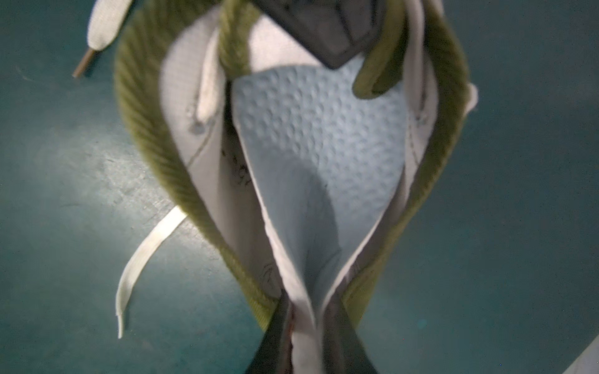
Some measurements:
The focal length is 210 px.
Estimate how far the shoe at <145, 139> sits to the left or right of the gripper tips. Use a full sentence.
Centering the tool tip on the shoe at <145, 139> calls for a sideways translation of 38 millimeters left.

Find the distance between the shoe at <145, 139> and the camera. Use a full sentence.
The shoe at <145, 139> has a depth from the camera of 50 millimeters.

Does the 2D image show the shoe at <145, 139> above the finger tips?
Yes.

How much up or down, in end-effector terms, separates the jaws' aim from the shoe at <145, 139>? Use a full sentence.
From the hand camera's perspective, the shoe at <145, 139> is offset from the gripper centerline by 74 millimeters up.

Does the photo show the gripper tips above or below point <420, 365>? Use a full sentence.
The gripper tips appear above point <420, 365> in the photo.

